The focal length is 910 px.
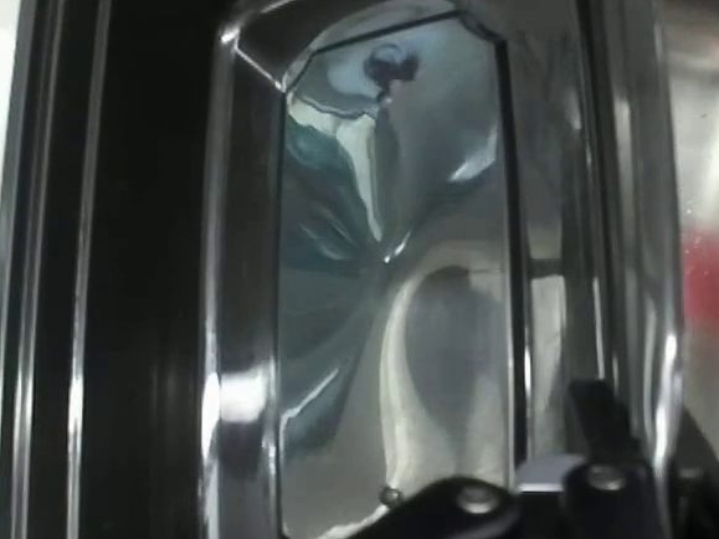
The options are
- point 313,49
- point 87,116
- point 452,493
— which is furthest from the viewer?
point 313,49

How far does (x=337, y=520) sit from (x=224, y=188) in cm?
9.1

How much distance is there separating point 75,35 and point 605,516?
0.171 meters

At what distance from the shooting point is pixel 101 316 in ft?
0.705

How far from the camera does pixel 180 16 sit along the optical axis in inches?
9.66

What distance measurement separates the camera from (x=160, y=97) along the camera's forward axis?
0.239 metres

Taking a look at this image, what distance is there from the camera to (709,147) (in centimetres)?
48.0

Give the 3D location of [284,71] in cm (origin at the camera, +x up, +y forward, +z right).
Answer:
(5.3, 25.2, -1.9)

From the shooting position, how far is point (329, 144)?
0.243 m

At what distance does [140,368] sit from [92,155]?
0.166ft

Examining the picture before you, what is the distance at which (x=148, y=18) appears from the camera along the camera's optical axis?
0.784ft

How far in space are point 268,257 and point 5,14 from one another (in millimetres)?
268

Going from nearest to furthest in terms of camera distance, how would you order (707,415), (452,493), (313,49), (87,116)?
1. (452,493)
2. (87,116)
3. (313,49)
4. (707,415)

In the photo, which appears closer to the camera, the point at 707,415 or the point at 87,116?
the point at 87,116

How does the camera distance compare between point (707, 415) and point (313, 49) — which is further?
point (707, 415)

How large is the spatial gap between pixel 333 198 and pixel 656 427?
12.4cm

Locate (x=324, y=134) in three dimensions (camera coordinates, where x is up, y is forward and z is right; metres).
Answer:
(0.035, 0.244, -0.009)

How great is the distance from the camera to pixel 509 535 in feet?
0.376

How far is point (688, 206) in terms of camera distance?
49.5 centimetres

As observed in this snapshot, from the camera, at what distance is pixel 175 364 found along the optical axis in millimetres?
228

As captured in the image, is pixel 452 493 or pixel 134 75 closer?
pixel 452 493

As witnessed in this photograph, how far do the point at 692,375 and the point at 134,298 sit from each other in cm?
37.9

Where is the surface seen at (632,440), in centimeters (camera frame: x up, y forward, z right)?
(-2.7, 13.8, 4.3)
